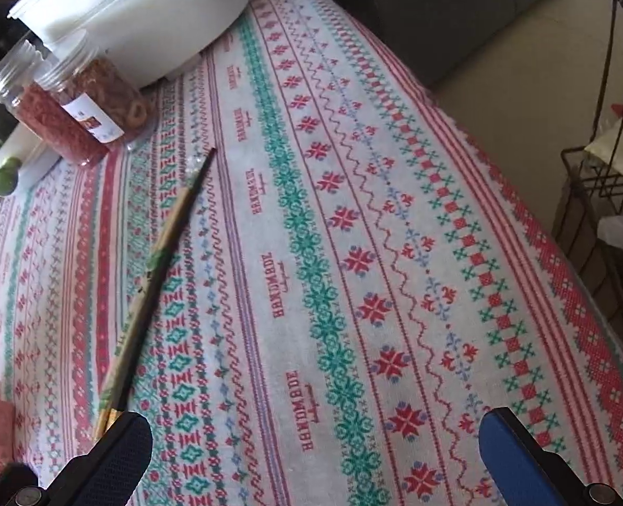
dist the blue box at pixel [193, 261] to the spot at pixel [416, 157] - can't see any blue box
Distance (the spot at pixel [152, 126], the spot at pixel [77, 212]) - 109 mm
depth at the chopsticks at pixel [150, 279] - 244 mm
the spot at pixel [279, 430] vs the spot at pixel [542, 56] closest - the spot at pixel [279, 430]
